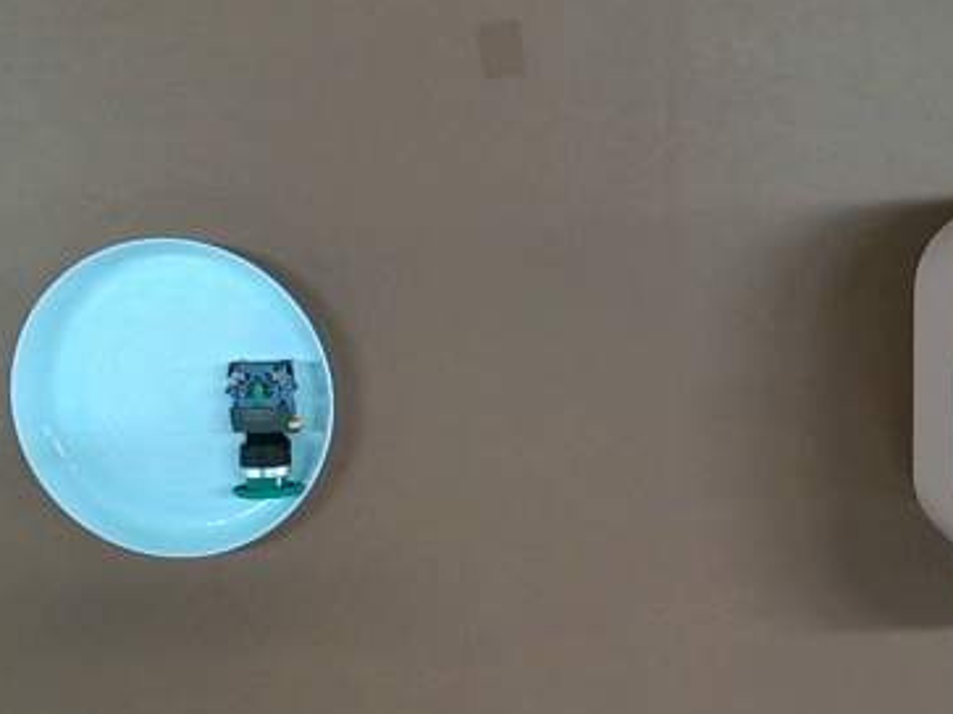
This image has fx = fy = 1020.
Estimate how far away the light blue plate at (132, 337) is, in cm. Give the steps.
Real span ≈ 18.3 cm
Edges: (171, 240), (171, 555)
Span in pixels = 555 - 240 = 315 px
Depth = focal length * real span / span in pixels = 1020 * 18.3 / 315 = 59.3 cm
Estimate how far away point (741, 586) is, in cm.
61.7
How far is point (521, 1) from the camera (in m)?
0.557
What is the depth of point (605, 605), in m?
0.620
